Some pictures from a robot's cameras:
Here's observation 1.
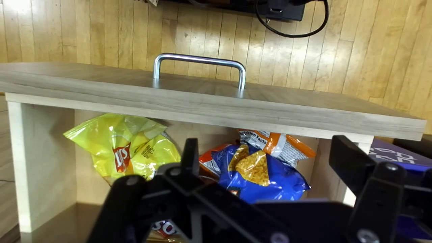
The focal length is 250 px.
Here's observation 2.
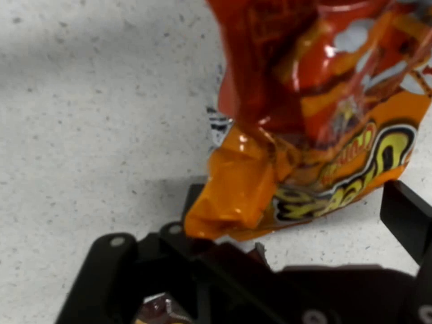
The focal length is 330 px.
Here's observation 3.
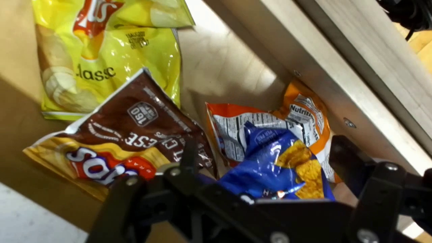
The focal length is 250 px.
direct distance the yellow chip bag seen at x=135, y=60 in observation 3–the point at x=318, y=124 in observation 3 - 6 inches
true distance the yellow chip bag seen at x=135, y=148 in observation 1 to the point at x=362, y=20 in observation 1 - 39 inches
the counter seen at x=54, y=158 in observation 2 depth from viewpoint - 6 inches
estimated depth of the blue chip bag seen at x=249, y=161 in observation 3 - 7 inches
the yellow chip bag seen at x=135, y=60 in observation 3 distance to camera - 7 inches
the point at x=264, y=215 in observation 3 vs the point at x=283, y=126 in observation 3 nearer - The point at x=264, y=215 in observation 3
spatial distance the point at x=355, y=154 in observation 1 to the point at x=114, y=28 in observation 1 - 41 inches
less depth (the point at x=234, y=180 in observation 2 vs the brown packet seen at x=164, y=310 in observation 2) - The point at x=234, y=180 in observation 2
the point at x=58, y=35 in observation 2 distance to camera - 5 inches
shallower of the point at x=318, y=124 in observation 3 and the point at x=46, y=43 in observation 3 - The point at x=46, y=43 in observation 3
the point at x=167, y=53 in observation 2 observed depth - 5 inches
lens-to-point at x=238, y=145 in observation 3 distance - 8 inches
